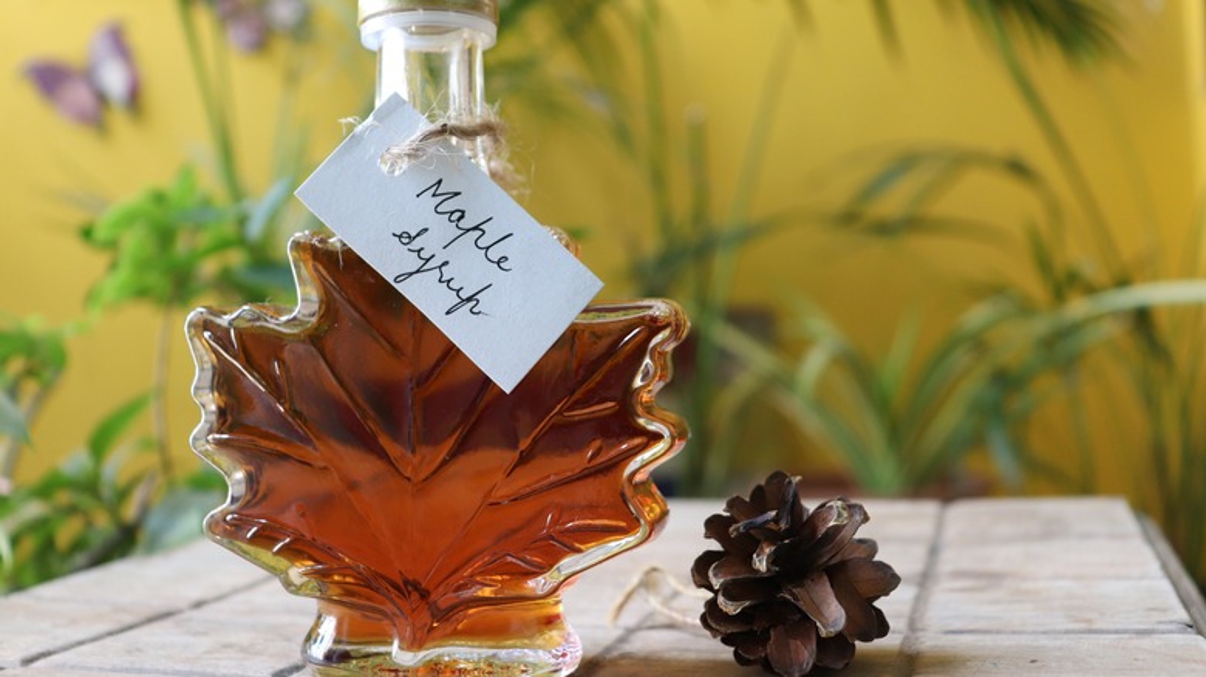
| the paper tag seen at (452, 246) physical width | 29mm |
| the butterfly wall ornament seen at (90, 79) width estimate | 71mm |
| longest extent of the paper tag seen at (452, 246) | 59mm |
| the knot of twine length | 25mm |
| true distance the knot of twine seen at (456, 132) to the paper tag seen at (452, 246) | 24mm |
